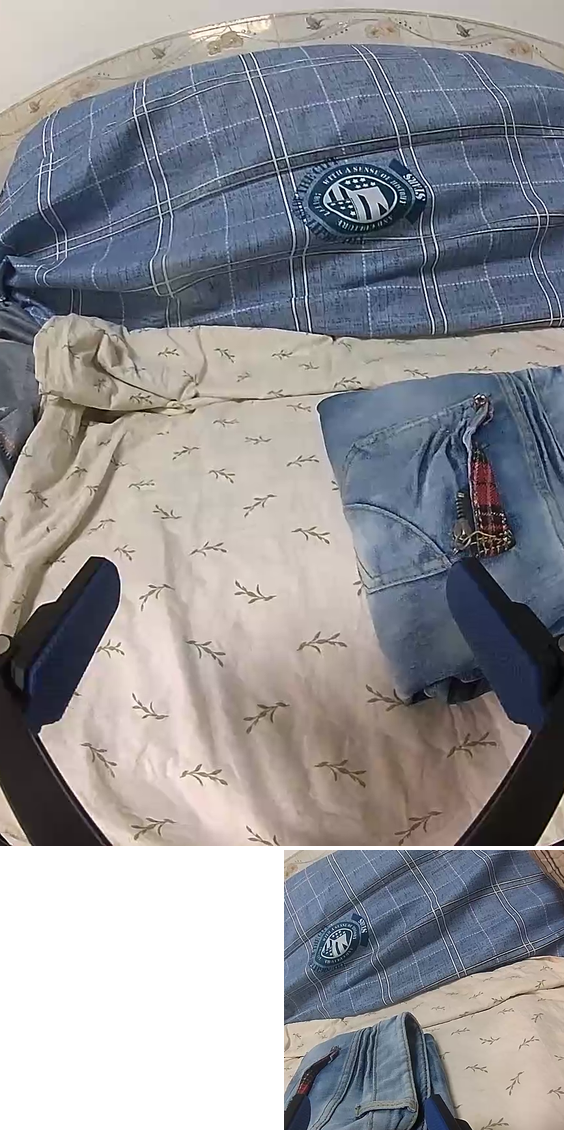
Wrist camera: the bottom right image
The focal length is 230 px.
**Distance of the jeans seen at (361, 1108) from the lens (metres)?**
0.167 metres

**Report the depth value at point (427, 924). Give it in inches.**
17.9 inches

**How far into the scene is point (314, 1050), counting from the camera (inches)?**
11.6 inches

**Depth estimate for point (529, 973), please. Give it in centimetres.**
36.3 centimetres

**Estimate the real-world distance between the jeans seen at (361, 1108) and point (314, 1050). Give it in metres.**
0.168 metres

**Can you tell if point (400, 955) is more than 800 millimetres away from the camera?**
No

